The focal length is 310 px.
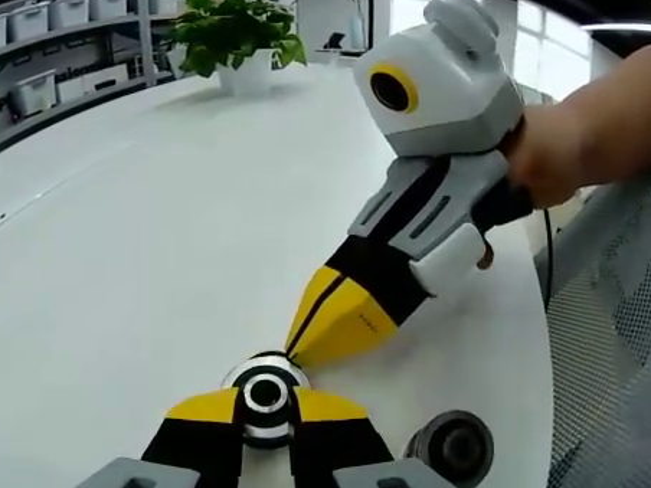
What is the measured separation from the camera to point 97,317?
0.15 m

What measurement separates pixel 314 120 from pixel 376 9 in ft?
17.30

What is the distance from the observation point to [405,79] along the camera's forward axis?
0.12 metres

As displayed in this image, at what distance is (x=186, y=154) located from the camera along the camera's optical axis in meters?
0.36

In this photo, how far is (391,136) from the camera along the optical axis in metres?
0.16

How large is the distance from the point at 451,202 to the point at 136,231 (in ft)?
0.79

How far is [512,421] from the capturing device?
0.13 metres

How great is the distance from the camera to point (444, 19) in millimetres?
102

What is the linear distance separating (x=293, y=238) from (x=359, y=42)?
6.719 ft

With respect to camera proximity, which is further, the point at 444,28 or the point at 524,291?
the point at 524,291

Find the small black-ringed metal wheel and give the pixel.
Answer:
[265, 389]

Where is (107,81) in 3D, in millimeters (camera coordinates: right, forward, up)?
(-1681, 1716, 1346)

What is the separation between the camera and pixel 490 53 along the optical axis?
4.22 inches

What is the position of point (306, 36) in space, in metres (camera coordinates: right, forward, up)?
(-0.198, 4.362, 3.561)

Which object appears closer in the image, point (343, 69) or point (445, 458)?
point (445, 458)

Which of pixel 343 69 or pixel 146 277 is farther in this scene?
pixel 343 69

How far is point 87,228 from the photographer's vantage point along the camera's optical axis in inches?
8.86

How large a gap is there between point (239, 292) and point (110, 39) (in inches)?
117.49
